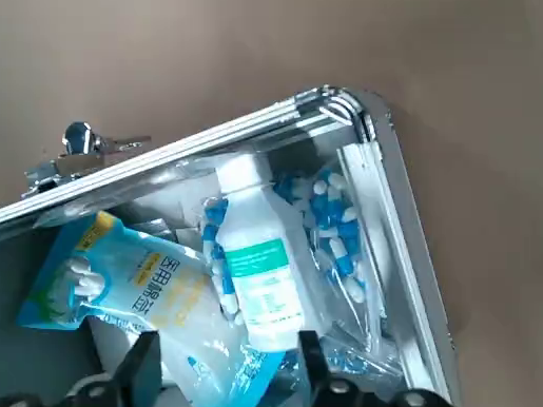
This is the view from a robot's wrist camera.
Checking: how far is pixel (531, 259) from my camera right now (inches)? 8.8 in, roughly.
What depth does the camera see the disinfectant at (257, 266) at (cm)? 20.1 cm or so.
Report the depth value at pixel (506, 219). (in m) It's roughly 0.222 m from the lens.
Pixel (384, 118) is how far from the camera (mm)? That's 169 mm.
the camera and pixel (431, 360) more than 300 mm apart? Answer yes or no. no
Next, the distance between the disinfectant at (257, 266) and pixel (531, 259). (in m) About 0.148 m apart.
